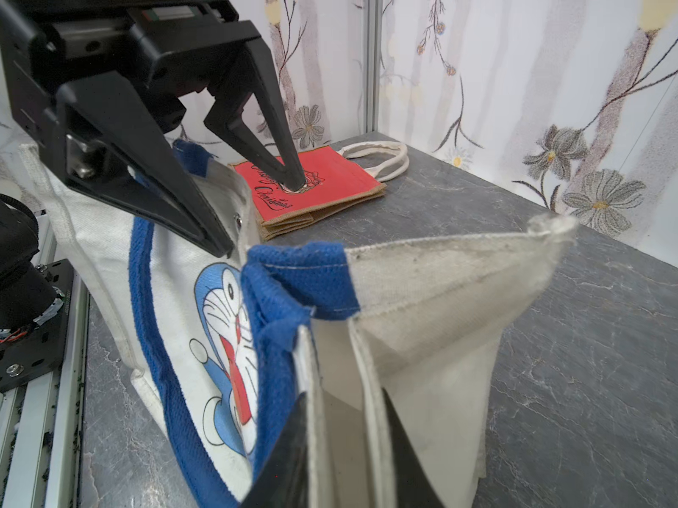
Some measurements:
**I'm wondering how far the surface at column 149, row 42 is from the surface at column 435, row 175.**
The direct distance between the surface at column 435, row 175 and the surface at column 149, row 42 works out to 606 millimeters.

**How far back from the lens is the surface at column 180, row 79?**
The scene depth at the surface at column 180, row 79 is 139 millimeters.

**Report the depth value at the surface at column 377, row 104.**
From the viewpoint of this photo, the surface at column 377, row 104 is 835 millimeters away.

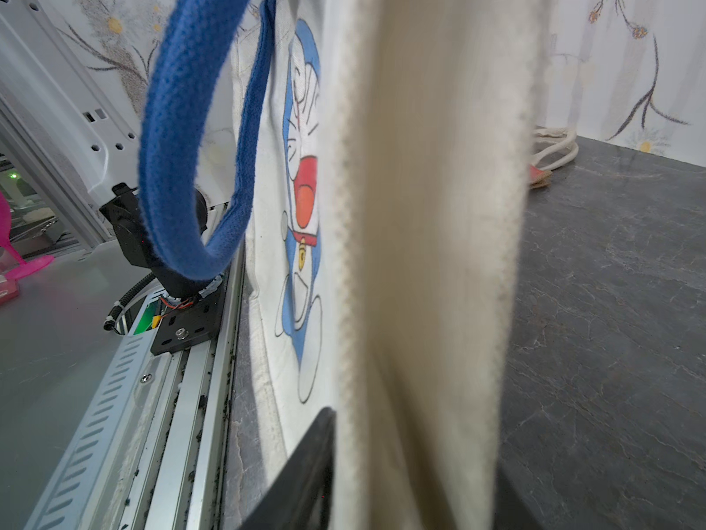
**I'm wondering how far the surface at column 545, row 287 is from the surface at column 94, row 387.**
The direct distance between the surface at column 94, row 387 and the surface at column 545, row 287 works out to 497 millimeters.

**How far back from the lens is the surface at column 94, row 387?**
The scene depth at the surface at column 94, row 387 is 358 millimeters.

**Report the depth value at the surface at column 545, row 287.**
From the viewpoint of this photo, the surface at column 545, row 287 is 301 millimeters away.

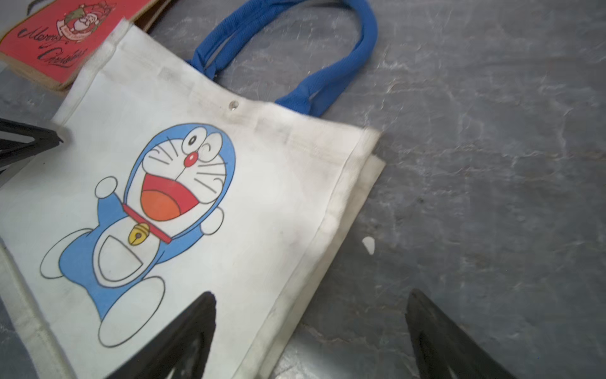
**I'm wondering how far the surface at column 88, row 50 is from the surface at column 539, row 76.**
The direct distance between the surface at column 539, row 76 and the surface at column 88, row 50 works out to 528 millimeters.

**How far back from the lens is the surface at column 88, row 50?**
The scene depth at the surface at column 88, row 50 is 296 millimeters.

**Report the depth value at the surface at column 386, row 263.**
From the viewpoint of this photo, the surface at column 386, row 263 is 156 millimeters away.

